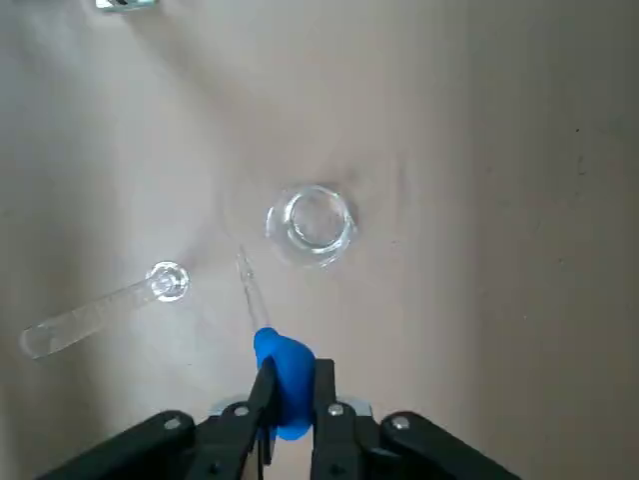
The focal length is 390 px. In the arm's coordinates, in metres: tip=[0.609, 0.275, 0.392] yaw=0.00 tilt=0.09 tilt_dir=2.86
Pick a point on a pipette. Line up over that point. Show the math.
Pipette: pixel (271, 334)
Spot straight below the gripper: (299, 377)
Gap right in the picture: about -0.012 m
Gap up in the picture: about 0.017 m
Picture right, in the arm's axes = (cos(yaw), sin(yaw)) = (cos(0.00), sin(0.00)) = (1.000, 0.000)
Picture up, in the arm's axes = (-sin(yaw), cos(yaw)) = (0.000, 1.000)
Move = gap right * picture right + gap up * picture up = -0.012 * (1.000, 0.000) + 0.017 * (0.000, 1.000) = (-0.012, 0.017) m
Target = tip + move = (0.609, 0.275) + (-0.012, 0.017) = (0.597, 0.292) m
Length of the move = sqrt((-0.012)^2 + 0.017^2) = 0.021 m
Lined up before moving (within 0.02 m)? 0.021 >= 0.02, so no
